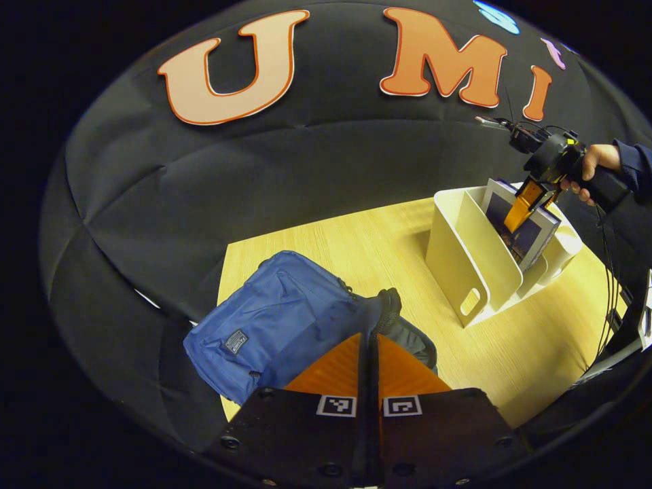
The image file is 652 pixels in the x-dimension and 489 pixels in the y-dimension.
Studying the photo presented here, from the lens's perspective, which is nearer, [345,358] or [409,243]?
[345,358]

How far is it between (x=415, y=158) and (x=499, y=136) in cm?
31.6

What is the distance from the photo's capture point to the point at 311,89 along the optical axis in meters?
0.333

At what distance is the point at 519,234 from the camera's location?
0.272 metres

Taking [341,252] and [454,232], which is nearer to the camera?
[454,232]

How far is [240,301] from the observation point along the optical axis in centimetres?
35.9

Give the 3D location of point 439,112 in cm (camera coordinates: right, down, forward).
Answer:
(26.9, -38.9, 39.9)

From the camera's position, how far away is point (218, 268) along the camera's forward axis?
652 millimetres

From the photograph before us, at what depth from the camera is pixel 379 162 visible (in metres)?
0.522

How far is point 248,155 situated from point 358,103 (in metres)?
0.275

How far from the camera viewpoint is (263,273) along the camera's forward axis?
396 millimetres

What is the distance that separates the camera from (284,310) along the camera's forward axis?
13.84 inches

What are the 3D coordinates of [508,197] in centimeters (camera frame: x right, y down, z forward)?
(32.1, -10.1, 28.0)

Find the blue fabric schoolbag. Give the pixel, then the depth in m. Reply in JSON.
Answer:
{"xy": [267, 319], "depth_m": 0.340}

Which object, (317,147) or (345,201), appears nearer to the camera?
(317,147)

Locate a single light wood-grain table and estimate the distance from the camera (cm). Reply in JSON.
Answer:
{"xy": [349, 251], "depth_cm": 55.4}

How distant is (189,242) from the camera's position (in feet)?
1.846

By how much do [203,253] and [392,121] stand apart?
0.670 m

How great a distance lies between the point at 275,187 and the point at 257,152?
121mm
